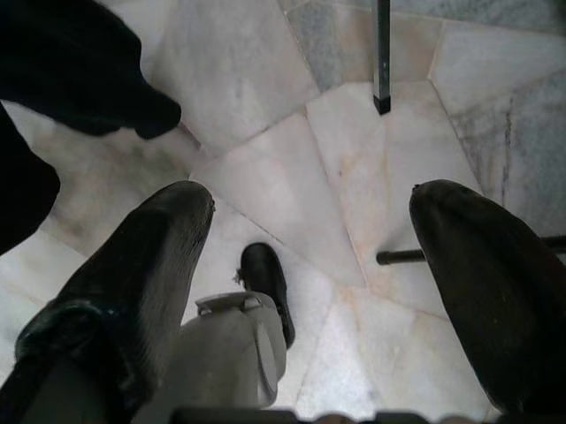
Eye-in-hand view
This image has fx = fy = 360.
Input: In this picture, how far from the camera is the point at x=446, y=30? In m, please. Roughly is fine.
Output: 0.59m
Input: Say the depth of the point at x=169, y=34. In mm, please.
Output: 631mm
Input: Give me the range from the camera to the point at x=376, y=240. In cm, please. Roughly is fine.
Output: 60cm
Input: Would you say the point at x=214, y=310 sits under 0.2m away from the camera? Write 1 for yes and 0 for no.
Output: 0
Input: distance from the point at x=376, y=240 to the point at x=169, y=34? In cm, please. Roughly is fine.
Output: 51cm
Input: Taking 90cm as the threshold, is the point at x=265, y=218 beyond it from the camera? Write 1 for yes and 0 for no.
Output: 0
